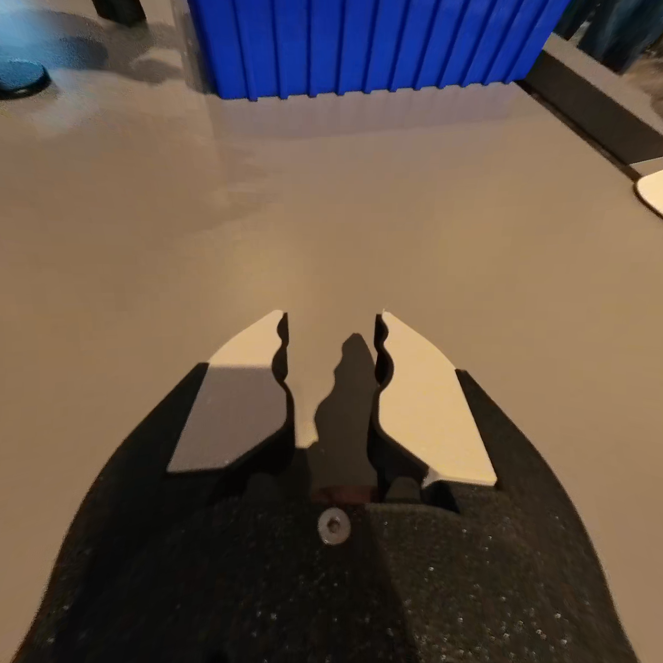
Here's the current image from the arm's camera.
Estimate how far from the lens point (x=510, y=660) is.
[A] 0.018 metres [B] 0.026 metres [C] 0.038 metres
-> C
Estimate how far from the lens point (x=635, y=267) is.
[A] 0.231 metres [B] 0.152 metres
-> A
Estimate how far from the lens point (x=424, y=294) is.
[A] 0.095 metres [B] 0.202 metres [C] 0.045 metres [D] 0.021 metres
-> B
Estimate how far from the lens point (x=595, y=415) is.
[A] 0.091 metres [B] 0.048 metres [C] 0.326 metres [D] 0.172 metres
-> D
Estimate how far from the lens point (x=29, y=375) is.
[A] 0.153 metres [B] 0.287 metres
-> A
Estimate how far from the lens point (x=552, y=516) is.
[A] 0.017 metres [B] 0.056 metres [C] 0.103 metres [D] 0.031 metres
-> B
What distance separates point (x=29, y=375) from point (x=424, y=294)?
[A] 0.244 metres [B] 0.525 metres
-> A
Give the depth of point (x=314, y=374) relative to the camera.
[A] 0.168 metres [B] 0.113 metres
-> A
